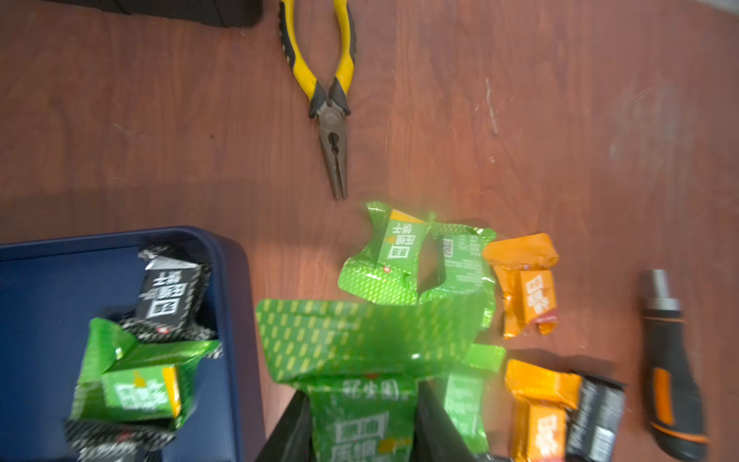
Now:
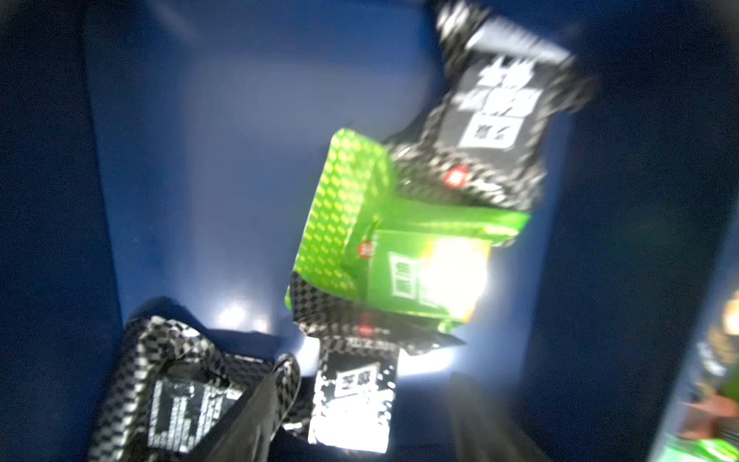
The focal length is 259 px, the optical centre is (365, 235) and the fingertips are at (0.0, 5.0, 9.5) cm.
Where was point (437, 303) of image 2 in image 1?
[154, 408]
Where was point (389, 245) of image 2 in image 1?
[114, 379]
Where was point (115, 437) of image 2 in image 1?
out of view
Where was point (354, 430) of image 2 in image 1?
out of view
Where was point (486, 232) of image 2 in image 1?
[182, 356]
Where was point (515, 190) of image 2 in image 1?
[188, 332]
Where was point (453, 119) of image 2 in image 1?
[142, 305]
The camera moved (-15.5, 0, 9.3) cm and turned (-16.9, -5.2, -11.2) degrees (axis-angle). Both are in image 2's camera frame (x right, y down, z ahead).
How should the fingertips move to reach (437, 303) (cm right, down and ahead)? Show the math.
In image 1: (154, 408)
Lens distortion: small
Corrected for the turn = (154, 408) rotated by (16.9, 5.2, 11.2) degrees = (193, 274)
Parallax in x = 193 − 437 = -244 px
Pixels from centre = 193 − 365 = -172 px
Depth = (focal length × move right − pixels from centre × move ahead) / parallax = (259 × (-15.5) − (-172) × 9.3) / (-244) = (-4014.5 − (-1599.6)) / (-244) = -2414.9 / (-244) = 9.9 cm
Right of the camera = (x − centre x) × depth / focal length = (437 − 365) × 9.9 / 259 = 2.8 cm
Down from the camera = (y − centre y) × depth / focal length = (303 − 235) × 9.9 / 259 = 2.6 cm
Offset = (right, down, depth) − fingertips = (2.8, 2.6, 9.9) − (0.0, 5.0, 9.5) = (2.8, -2.4, 0.4) cm
Would the fingertips close on that exact spot? no
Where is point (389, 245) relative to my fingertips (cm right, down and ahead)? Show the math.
In image 1: (114, 379)
Lens distortion: small
Corrected for the turn = (114, 379) rotated by (16.9, 5.2, 11.2) degrees = (161, 245)
Parallax in x = 161 − 389 = -228 px
Pixels from centre = 161 − 365 = -204 px
Depth = (focal length × move right − pixels from centre × move ahead) / parallax = (259 × (-15.5) − (-204) × 9.3) / (-228) = (-4014.5 − (-1897.2)) / (-228) = -2117.3 / (-228) = 9.3 cm
Right of the camera = (x − centre x) × depth / focal length = (389 − 365) × 9.3 / 259 = 0.9 cm
Down from the camera = (y − centre y) × depth / focal length = (245 − 235) × 9.3 / 259 = 0.4 cm
Offset = (right, down, depth) − fingertips = (0.9, 0.4, 9.3) − (0.0, 5.0, 9.5) = (0.9, -4.6, -0.2) cm
Would the fingertips close on that exact spot? no
